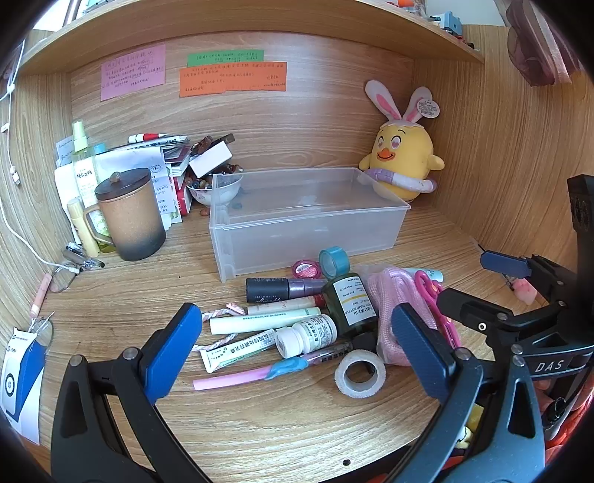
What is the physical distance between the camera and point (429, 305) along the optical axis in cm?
21.7

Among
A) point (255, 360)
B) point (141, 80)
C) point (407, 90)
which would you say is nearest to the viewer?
point (255, 360)

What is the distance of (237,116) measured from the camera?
1.285ft

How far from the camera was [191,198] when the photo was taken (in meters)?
0.40

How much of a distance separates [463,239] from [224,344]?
1.441 ft

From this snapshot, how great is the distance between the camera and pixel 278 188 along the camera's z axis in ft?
1.25

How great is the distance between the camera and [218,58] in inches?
12.11

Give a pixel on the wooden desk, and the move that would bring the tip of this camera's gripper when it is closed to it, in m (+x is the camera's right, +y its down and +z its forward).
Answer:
(123, 293), offset (-0.224, 0.033, 0.095)

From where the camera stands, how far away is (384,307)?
0.19 meters

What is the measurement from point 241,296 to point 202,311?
1.86 inches

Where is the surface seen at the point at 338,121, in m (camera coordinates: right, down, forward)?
(0.090, -0.263, 0.453)

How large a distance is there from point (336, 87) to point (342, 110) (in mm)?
56

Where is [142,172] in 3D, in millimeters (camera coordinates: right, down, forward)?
(-213, -94, 253)

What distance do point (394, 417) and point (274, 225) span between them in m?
0.22

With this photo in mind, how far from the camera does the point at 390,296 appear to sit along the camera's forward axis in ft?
0.66

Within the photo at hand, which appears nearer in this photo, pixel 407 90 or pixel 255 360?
pixel 255 360

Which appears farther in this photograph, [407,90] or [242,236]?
[407,90]

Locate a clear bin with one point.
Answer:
[307,219]

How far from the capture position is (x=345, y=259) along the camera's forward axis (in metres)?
0.26
